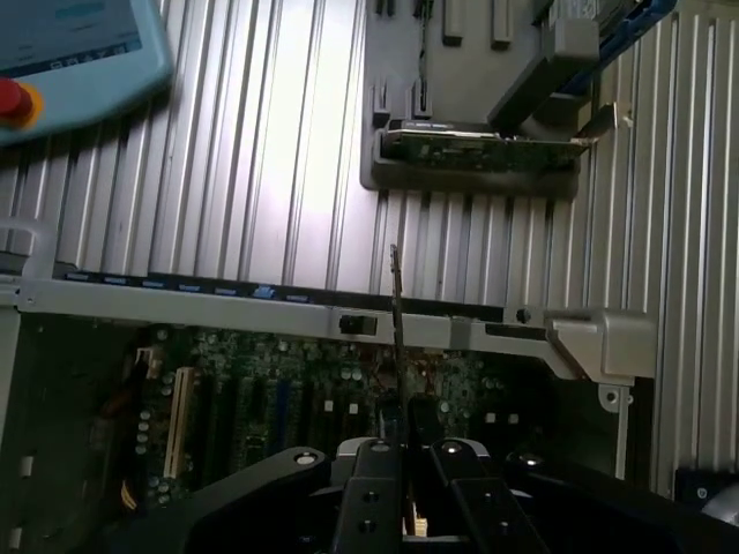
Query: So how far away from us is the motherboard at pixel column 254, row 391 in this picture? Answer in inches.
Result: 15
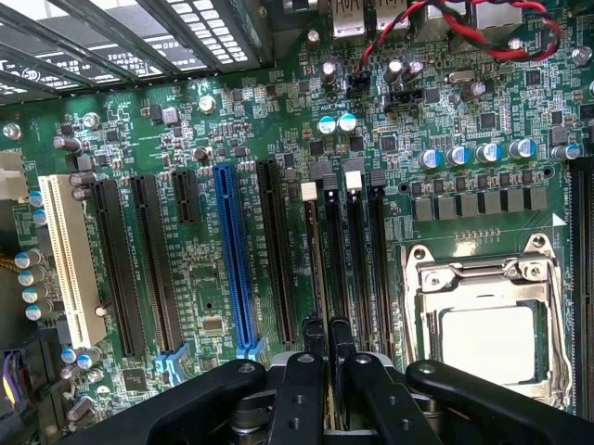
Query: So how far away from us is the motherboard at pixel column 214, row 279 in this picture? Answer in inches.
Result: 7
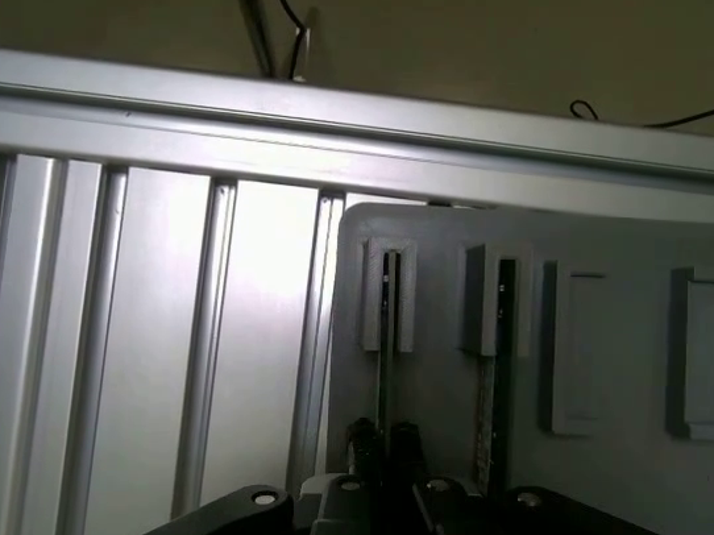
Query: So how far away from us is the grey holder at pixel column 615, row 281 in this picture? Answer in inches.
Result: 7
